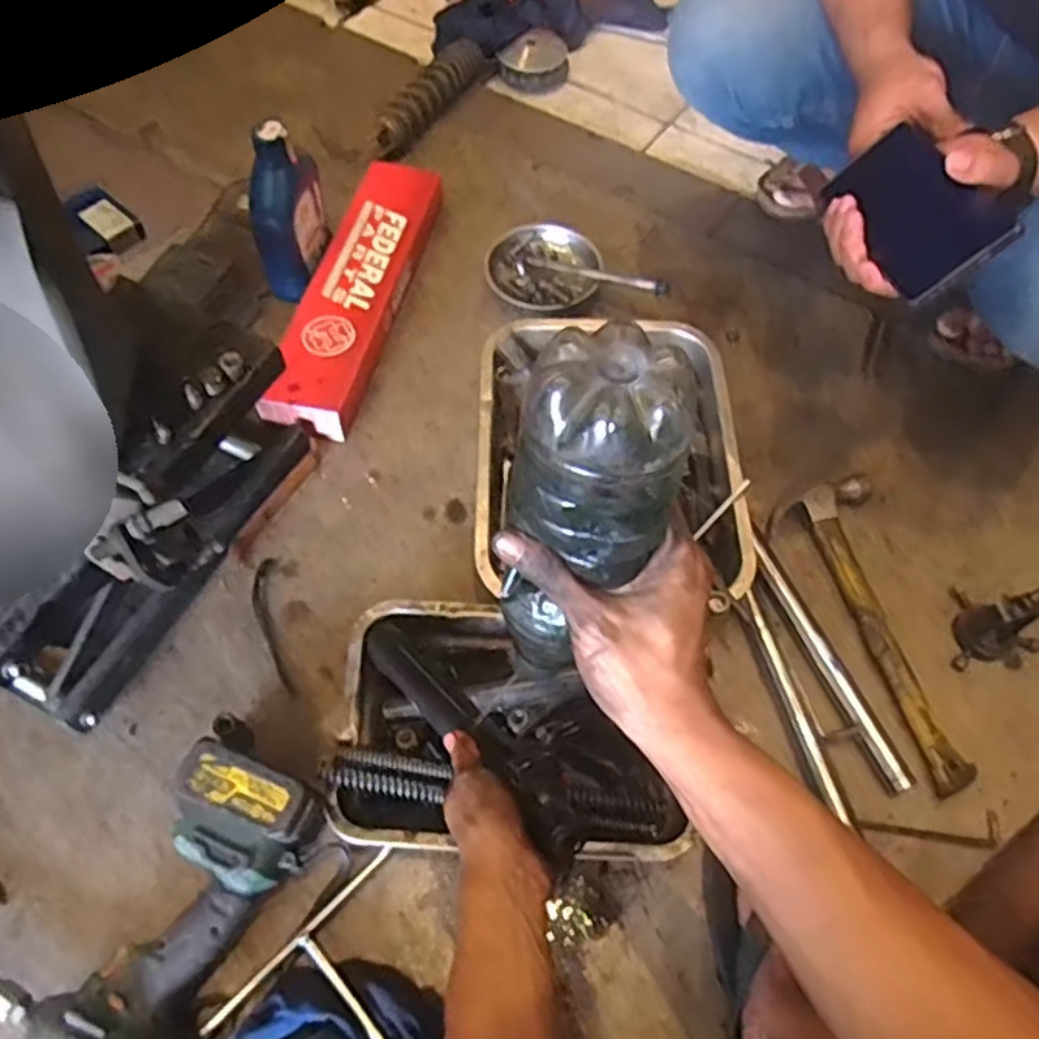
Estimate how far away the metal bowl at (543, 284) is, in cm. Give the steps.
Edge pixels: (483, 268), (603, 268)
True size ≈ 15.6 cm
Size in the image = 603 − 483 = 120 px
Focal length ≈ 780 px
Distance from the camera = focal length × true size ÷ size in the image = 780 × 15.6 ÷ 120 = 101.4 cm
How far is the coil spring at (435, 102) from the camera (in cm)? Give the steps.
Edge pixels: (376, 157), (483, 52)
True size ≈ 23.1 cm
Size in the image = √((483 − 376)² + (157 − 52)²) = 150 px
Distance from the camera = focal length × true size ÷ size in the image = 780 × 23.1 ÷ 150 = 120.1 cm
